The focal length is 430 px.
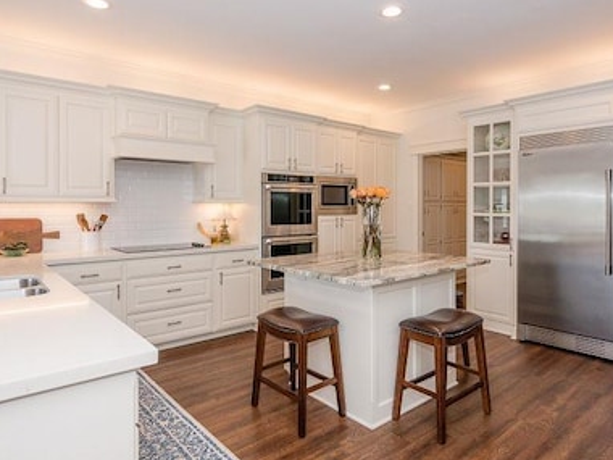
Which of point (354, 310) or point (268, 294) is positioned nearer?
point (354, 310)

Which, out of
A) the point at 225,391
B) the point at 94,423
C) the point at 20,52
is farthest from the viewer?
the point at 20,52

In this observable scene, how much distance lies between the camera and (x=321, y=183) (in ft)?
16.4

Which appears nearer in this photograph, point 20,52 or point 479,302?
point 20,52

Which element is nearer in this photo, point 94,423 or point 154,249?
point 94,423

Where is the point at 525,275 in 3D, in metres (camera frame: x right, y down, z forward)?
(2.08, 0.42, 3.98)

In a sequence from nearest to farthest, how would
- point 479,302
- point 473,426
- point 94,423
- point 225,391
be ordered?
point 94,423, point 473,426, point 225,391, point 479,302

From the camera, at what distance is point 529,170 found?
389 centimetres

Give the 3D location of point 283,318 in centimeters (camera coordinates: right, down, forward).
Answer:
(-13, 53, 264)

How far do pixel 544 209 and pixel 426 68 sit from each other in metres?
1.76

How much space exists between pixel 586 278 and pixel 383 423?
7.45ft

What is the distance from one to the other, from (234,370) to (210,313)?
0.90 metres

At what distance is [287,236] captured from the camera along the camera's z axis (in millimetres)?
4710

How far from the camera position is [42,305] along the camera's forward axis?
169 cm

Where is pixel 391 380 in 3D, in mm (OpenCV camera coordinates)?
(535, 925, 2696)

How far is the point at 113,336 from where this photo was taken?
1293mm

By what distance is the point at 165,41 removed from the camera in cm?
365

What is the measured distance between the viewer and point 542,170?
379 cm

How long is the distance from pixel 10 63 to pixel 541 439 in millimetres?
4671

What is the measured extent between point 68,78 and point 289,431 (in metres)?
3.47

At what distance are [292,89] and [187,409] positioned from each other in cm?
365

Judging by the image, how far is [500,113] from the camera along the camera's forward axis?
4233 mm

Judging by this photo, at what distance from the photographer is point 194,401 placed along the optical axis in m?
2.97
